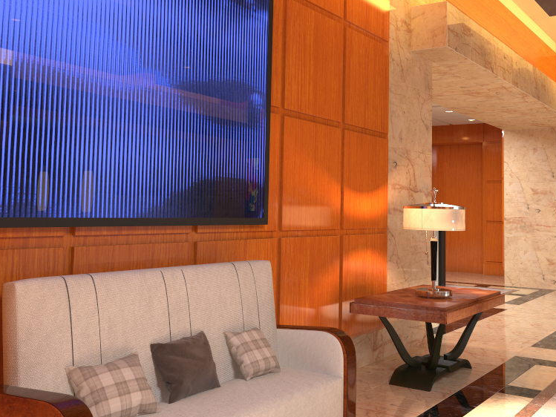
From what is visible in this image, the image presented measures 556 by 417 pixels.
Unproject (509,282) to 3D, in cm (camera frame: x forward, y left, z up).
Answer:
(1153, -406, -129)

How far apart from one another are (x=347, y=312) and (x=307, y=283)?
0.62 meters

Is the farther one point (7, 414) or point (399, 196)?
point (399, 196)

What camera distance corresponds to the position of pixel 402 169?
5.90 meters

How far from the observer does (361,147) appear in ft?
17.0

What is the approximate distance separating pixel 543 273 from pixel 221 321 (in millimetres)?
9226

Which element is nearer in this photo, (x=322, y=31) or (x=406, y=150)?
(x=322, y=31)

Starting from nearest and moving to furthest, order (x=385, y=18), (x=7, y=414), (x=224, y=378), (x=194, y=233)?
(x=7, y=414), (x=224, y=378), (x=194, y=233), (x=385, y=18)

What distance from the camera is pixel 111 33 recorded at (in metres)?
3.05

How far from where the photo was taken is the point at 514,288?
10967 mm

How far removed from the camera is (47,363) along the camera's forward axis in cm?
255

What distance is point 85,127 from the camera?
116 inches

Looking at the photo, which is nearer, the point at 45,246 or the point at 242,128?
the point at 45,246

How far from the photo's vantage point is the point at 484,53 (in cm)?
669

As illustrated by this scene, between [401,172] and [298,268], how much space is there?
187cm

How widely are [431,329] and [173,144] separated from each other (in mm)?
2945

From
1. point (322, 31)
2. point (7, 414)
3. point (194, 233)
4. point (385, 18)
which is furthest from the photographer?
point (385, 18)

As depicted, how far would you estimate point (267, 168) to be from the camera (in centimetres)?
405

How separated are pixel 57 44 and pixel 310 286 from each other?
2.46 meters

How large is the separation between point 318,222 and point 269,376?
61.1 inches

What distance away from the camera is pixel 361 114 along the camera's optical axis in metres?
5.16

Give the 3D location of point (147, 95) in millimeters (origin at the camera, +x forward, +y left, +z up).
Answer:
(3241, 645, 559)

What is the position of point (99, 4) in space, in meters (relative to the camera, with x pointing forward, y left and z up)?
(2.99, 0.82, 0.94)
